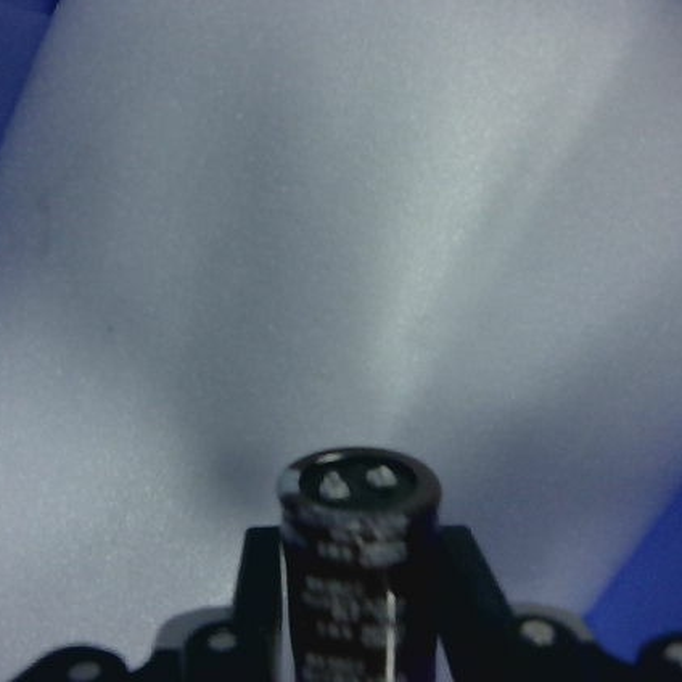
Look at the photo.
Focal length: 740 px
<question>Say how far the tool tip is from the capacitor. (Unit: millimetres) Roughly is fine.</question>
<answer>32</answer>
